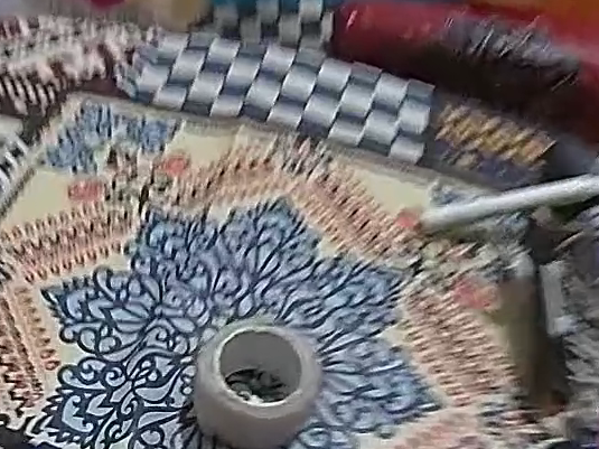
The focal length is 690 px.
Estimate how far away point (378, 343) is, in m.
0.24
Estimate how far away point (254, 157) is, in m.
0.30
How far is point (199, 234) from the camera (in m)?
0.26
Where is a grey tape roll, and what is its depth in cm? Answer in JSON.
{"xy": [251, 348], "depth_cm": 21.0}
